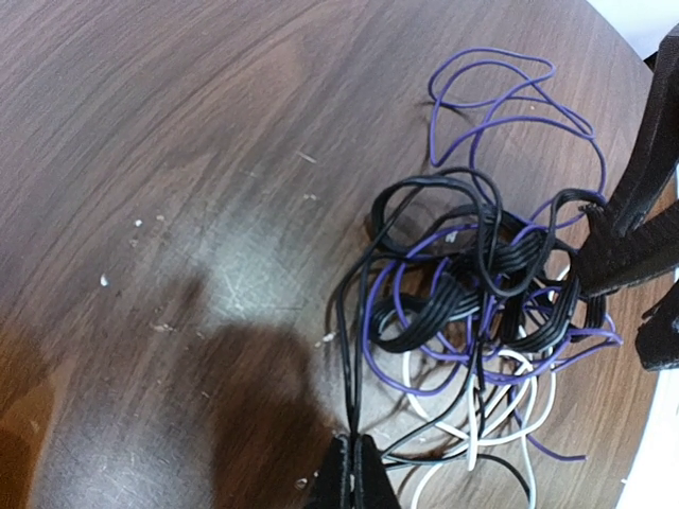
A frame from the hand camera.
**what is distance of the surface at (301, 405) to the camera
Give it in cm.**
That's 10.5 cm.

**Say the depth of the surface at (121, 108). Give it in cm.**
It's roughly 10.6 cm from the lens.

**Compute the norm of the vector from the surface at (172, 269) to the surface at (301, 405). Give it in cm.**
Around 5.9 cm, point to point.

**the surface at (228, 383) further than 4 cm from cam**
yes

